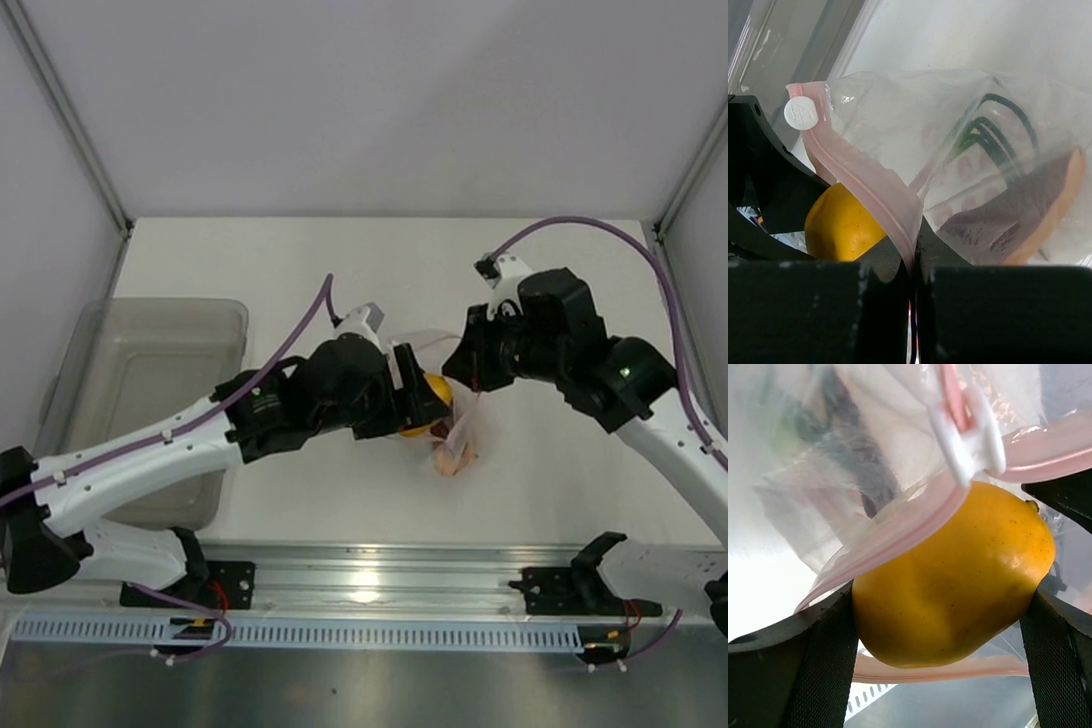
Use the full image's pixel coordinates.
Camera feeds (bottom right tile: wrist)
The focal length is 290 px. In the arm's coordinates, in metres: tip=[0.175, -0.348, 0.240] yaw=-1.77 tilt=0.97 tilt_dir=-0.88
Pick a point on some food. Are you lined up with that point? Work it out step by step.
Food: pixel (950, 576)
Spot straight below the gripper: (799, 533)
Gap right in the picture ~ -0.029 m, ignoring height (the point only appears right of the landing spot because of the viewpoint)
Gap up in the picture ~ 0.016 m, ignoring height (the point only appears below the landing spot because of the viewpoint)
Picture right, in the arm's axes = (cos(yaw), sin(yaw)) = (cos(-1.77), sin(-1.77)) = (-0.198, -0.980)
Picture up, in the arm's axes = (-sin(yaw), cos(yaw)) = (0.980, -0.198)
Move = gap right * picture right + gap up * picture up = -0.029 * (-0.198, -0.980) + 0.016 * (0.980, -0.198) = (0.021, 0.025) m
Goal = tip + move = (0.175, -0.348) + (0.021, 0.025) = (0.196, -0.323) m
Distance to move = sqrt(0.021**2 + 0.025**2) = 0.033 m
Lined up (within 0.02 m)? 0.033 >= 0.02, so no
